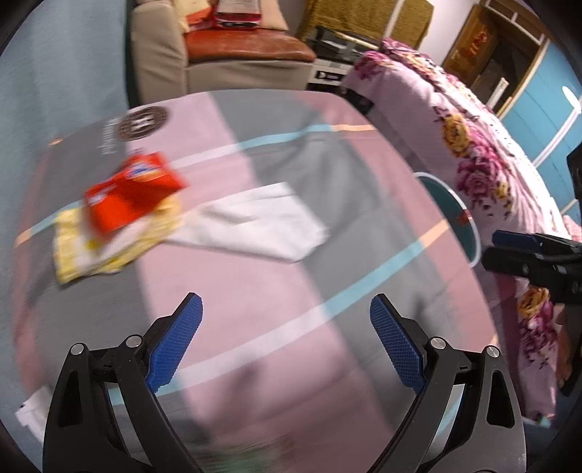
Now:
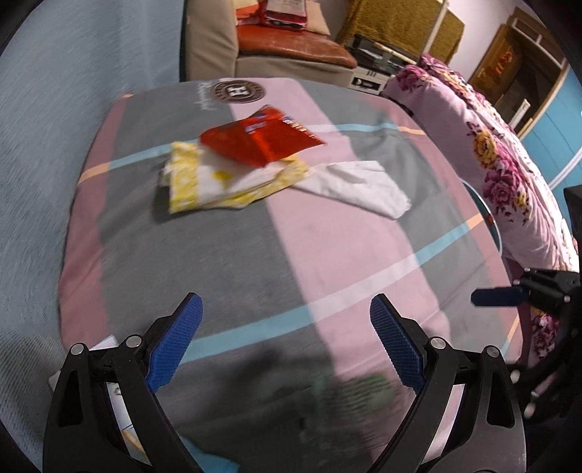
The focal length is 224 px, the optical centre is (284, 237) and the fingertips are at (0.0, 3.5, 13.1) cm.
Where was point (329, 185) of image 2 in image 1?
[206, 233]
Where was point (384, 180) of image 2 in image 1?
[289, 208]
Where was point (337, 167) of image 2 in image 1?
[219, 206]
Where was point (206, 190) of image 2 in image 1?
[82, 262]
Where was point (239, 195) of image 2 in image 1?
[112, 260]
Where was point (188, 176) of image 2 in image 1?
[69, 248]
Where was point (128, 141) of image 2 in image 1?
[44, 203]
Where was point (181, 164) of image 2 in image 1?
[64, 236]
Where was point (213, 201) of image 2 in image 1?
[91, 270]
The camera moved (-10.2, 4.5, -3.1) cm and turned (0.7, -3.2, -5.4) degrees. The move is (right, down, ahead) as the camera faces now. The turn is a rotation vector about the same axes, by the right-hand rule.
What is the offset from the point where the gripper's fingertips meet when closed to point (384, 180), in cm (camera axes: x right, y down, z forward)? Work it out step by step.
In image 1: (289, 208)
Lens distortion: too large to triangulate
Depth by eye: about 25.0 cm
Right of the camera: about 12.3 cm
Down from the camera: about -6.9 cm
From the fingertips = (right, down, depth) - fingertips = (12.3, -6.9, 25.0) - (0.0, 3.5, 13.1) = (12.3, -10.4, 11.9) cm
Between the fingers? no
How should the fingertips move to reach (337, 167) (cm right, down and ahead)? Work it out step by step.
In image 1: (219, 206)
Lens distortion: small
Corrected for the turn = (219, 206) rotated by (-0.7, 3.2, 5.4) degrees = (235, 204)
Parallax in x = 235 - 337 = -102 px
Pixels from centre = 235 - 284 = -49 px
Depth = (focal length * move right - pixels from centre * move ahead) / parallax = (224 * (-10.2) - (-49) * (-3.1)) / (-102) = (-2284.8 - 151.9) / (-102) = -2436.7 / (-102) = 23.9 cm
Right of the camera: about 5.9 cm
Down from the camera: about -7.8 cm
From the fingertips = (right, down, depth) - fingertips = (5.9, -7.8, 23.9) - (0.0, 3.5, 13.1) = (5.9, -11.3, 10.8) cm
Between the fingers? no
